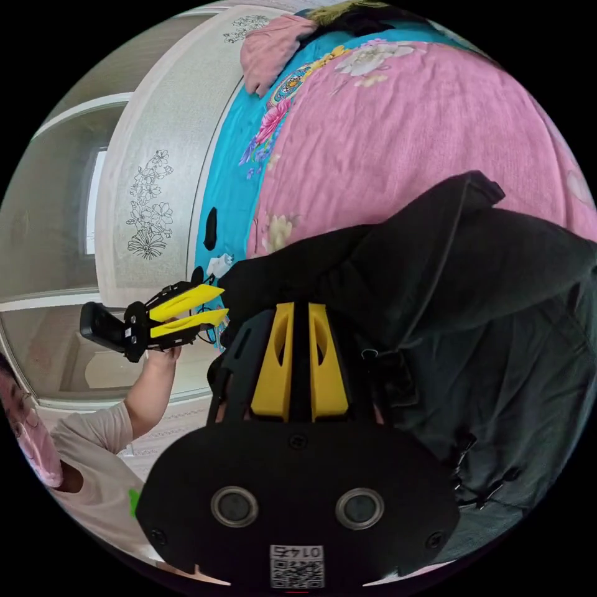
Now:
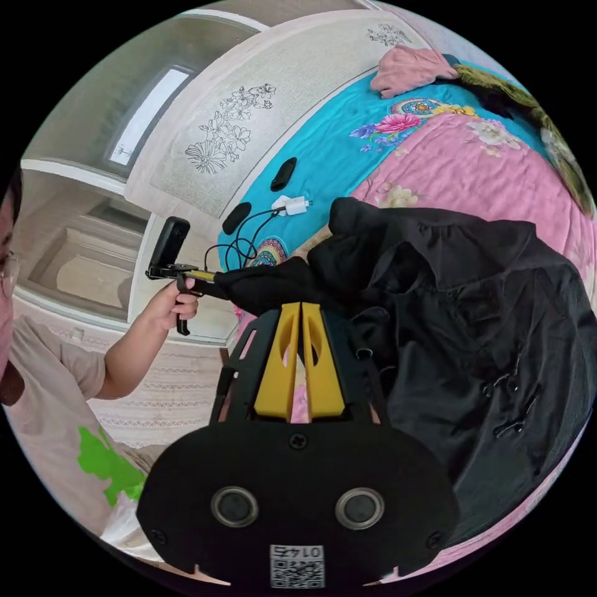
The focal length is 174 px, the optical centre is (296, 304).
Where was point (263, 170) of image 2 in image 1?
[197, 231]
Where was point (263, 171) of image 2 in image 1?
[198, 232]
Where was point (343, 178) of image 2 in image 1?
[241, 221]
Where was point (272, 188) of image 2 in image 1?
[208, 248]
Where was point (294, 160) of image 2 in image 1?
[214, 210]
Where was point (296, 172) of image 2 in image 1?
[218, 224]
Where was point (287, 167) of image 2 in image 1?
[210, 222]
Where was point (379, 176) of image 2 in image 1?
[260, 208]
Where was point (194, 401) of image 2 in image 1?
hidden
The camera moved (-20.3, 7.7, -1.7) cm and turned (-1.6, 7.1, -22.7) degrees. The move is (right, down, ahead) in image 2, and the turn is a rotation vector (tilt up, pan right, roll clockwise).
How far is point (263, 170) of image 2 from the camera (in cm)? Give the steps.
Same point in image 1: (197, 231)
Lens distortion: too large to triangulate
Depth by eye ≈ 62.6 cm
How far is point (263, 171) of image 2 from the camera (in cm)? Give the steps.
Same point in image 1: (198, 232)
Lens distortion: too large to triangulate
Depth by eye ≈ 62.3 cm
